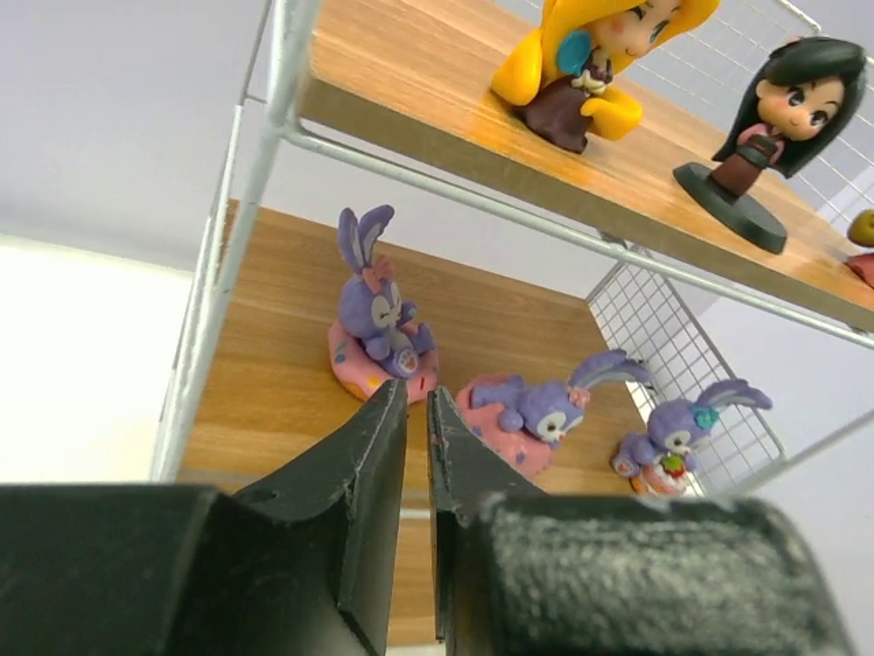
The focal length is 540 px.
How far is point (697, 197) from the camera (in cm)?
17.7
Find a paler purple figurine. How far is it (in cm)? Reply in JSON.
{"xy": [374, 321], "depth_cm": 25.4}
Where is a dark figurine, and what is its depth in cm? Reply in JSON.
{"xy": [802, 96], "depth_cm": 17.1}
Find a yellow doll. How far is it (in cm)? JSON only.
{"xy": [556, 75], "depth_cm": 13.7}
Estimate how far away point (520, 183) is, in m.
0.126
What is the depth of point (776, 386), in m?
0.763
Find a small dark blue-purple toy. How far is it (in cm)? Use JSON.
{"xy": [680, 424], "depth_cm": 29.7}
